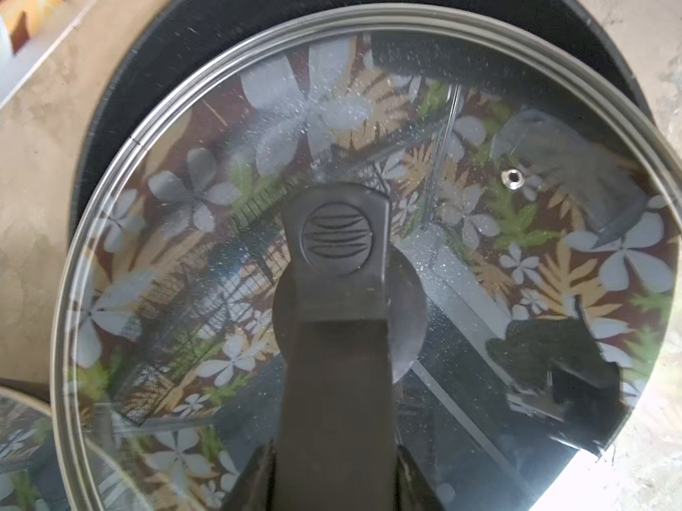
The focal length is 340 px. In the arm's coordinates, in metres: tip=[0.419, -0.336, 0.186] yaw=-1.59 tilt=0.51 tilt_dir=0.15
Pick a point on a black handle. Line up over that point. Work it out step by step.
Black handle: at (339, 239)
Going straight down, the gripper lands at: (335, 467)
Offset right in the image ≈ 0.001 m
Offset up in the image ≈ 0.061 m
Image right, in the arm's axes = (cos(yaw), sin(yaw)) = (cos(-1.59), sin(-1.59)) = (-0.019, -1.000)
Image up, in the arm's axes = (-sin(yaw), cos(yaw)) = (1.000, -0.019)
Move = offset right × image right + offset up × image up = 0.001 × (-0.019, -1.000) + 0.061 × (1.000, -0.019) = (0.061, -0.002) m
Target = tip + move = (0.419, -0.336) + (0.061, -0.002) = (0.480, -0.338) m
Distance to move = √(0.061² + (-0.002)²) = 0.061 m
Already lined up (within 0.02 m)? 0.061 ≥ 0.02, so no
